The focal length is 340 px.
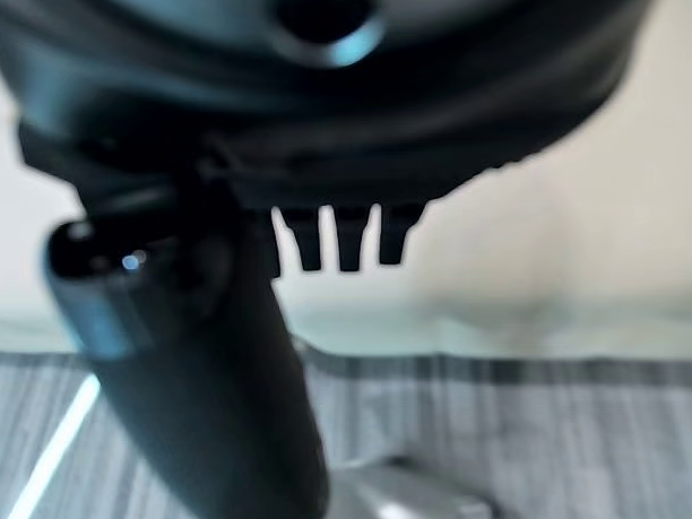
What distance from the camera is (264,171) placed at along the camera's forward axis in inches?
2.29

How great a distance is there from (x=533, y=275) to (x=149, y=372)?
247 millimetres

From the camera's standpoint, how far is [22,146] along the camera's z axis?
56 mm

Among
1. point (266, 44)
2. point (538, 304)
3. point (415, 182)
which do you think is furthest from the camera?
point (538, 304)

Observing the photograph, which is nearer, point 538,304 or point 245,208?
point 245,208

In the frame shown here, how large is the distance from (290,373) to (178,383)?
27 millimetres

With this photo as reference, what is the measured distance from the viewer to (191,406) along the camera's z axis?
0.07m

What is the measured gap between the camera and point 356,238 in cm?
13.3

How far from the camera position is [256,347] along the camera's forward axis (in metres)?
0.07

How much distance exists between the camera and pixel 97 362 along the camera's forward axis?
0.06 meters

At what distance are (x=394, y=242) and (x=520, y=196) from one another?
113 mm

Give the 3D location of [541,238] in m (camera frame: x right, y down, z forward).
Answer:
(0.123, -0.013, 0.216)

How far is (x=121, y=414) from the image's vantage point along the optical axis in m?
0.07

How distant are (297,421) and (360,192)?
0.198 ft

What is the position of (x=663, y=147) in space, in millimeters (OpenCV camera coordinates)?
(169, -60, 183)

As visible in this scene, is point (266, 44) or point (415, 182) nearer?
point (266, 44)

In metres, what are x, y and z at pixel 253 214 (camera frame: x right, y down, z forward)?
(-0.020, -0.010, 0.074)

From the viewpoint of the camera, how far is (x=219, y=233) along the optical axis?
64mm

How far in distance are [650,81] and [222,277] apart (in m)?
0.25

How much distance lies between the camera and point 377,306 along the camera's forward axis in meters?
0.33

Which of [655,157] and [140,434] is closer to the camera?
[140,434]

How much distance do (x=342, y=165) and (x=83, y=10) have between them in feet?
0.12

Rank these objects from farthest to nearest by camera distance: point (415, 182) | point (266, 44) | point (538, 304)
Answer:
point (538, 304) → point (415, 182) → point (266, 44)
